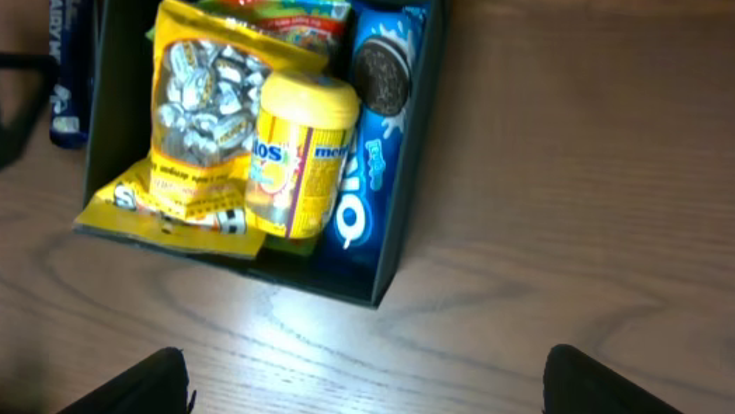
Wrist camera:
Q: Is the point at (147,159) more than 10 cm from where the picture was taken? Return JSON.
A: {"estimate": true}
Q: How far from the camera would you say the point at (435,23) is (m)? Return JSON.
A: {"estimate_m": 0.251}
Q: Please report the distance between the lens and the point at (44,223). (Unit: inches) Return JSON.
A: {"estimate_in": 15.0}
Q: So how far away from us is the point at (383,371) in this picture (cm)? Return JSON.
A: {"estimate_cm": 33.7}
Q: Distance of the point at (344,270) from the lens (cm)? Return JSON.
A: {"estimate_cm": 29.1}
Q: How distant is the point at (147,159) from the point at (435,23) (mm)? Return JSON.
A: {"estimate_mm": 202}
